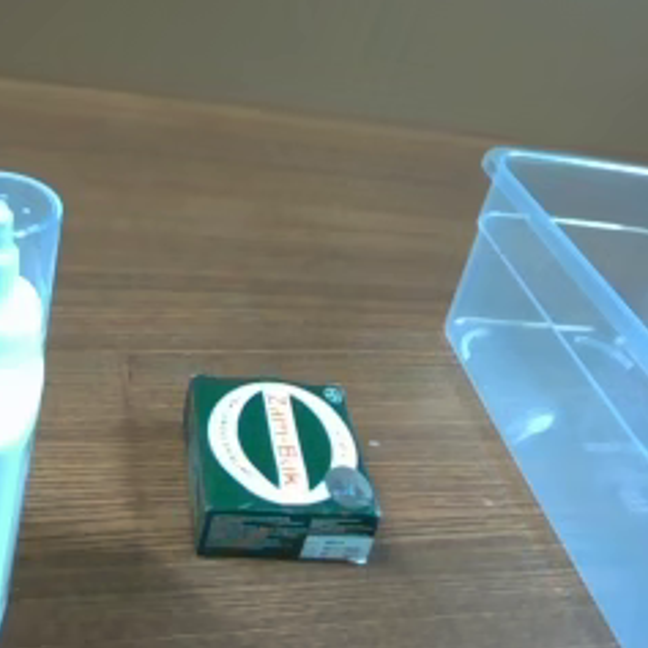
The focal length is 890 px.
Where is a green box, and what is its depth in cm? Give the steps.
Location: (280, 490)
Edge pixels: (190, 465), (365, 472)
Size in the image = √((365 − 190)² + (472 − 465)²) = 175 px
Physical size ≈ 6.3 cm
Depth = focal length × physical size / size in the image = 890 × 6.3 / 175 = 32.0 cm
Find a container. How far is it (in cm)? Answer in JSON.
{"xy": [622, 236], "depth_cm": 45.0}
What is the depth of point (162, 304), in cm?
42.0
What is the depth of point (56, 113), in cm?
56.5
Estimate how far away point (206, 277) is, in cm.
44.9
